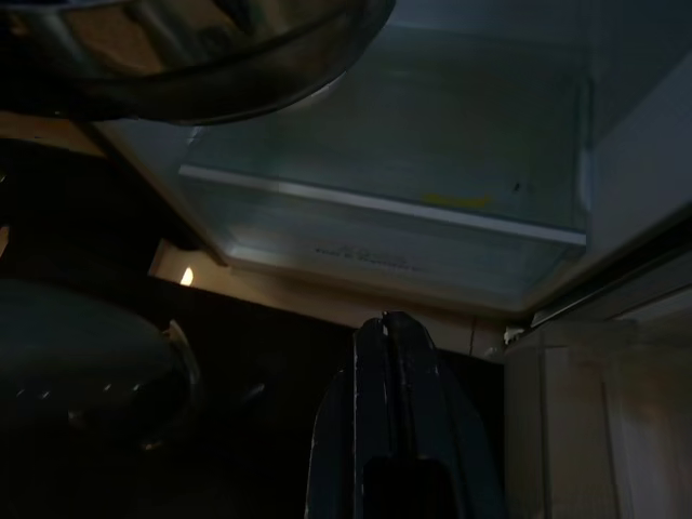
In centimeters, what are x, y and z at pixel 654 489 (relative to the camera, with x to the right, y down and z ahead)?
(28.5, 21.7, 40.6)

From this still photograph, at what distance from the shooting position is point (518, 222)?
49.7cm

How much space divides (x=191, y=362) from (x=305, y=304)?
1.140ft

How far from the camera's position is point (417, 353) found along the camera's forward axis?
0.09m

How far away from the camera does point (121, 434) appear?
1.416 ft

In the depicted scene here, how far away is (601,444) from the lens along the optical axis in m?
0.44

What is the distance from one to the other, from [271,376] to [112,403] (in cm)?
38.0

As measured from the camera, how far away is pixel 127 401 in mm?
389

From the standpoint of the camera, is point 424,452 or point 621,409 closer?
point 424,452

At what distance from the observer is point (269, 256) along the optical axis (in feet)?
2.44

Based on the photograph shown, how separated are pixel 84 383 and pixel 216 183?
0.28 meters

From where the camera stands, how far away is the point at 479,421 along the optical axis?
2.92 inches

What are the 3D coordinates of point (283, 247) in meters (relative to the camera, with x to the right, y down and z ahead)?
(-0.101, -0.012, 0.708)

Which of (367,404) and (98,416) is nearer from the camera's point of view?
(367,404)

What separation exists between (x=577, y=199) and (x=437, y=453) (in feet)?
1.83

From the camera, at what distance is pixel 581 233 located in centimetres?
48.8

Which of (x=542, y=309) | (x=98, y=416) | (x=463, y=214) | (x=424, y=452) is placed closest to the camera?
(x=424, y=452)

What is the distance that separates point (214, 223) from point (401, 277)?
306 millimetres

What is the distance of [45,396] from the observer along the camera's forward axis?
32.1cm

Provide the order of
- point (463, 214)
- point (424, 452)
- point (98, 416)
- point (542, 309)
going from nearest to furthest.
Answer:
point (424, 452), point (98, 416), point (463, 214), point (542, 309)

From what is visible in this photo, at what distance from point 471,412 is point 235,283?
30.09 inches

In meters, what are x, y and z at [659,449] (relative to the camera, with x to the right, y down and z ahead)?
(0.299, 0.186, 0.419)

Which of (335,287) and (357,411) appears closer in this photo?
(357,411)
